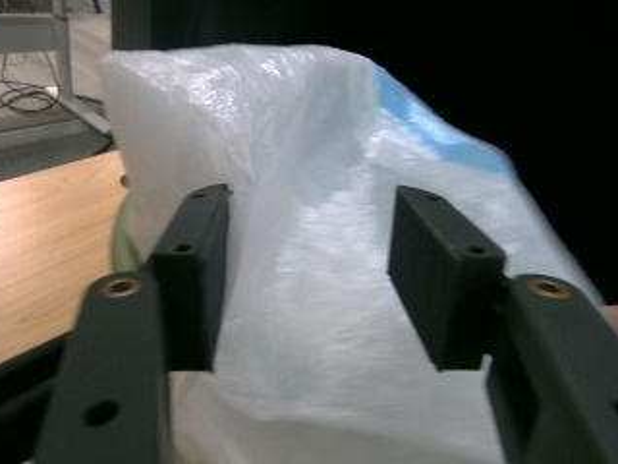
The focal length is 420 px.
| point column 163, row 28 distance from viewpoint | 164.0 centimeters |
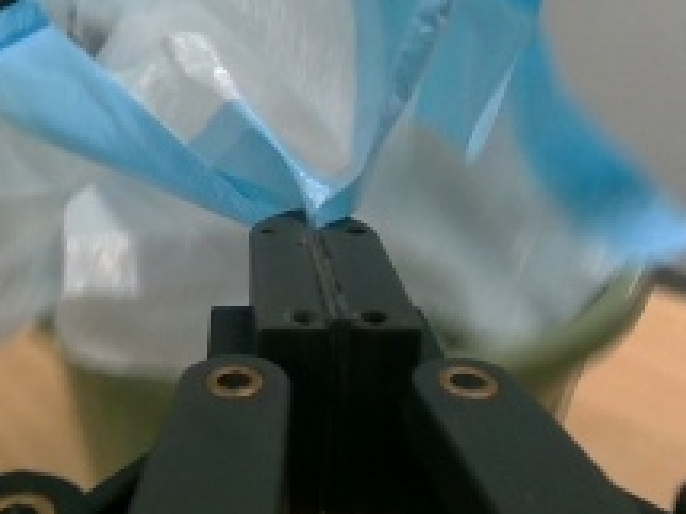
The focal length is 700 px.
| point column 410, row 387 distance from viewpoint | 7.4 centimeters |
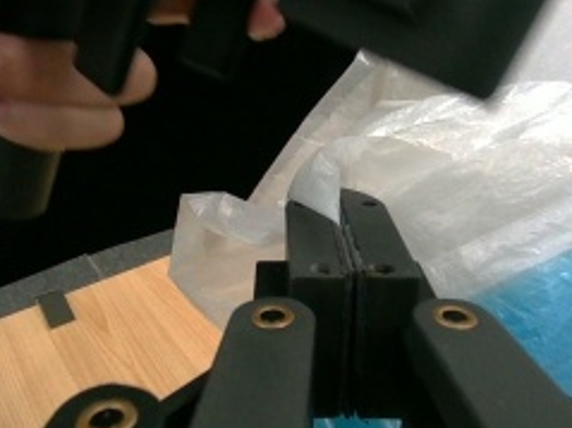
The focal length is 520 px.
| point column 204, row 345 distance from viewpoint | 41.1 centimeters |
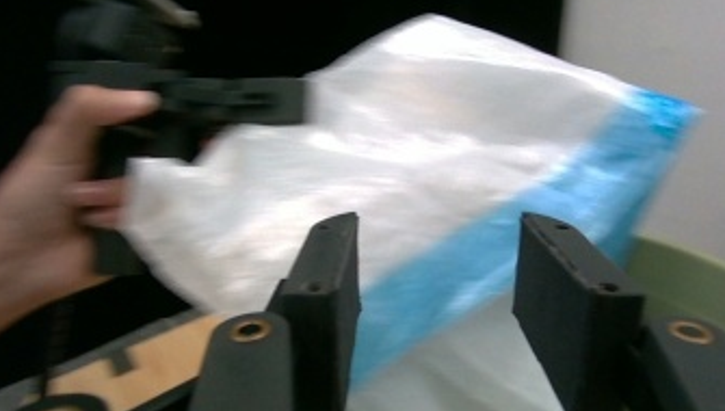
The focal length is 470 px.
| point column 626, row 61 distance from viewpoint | 163.4 centimeters |
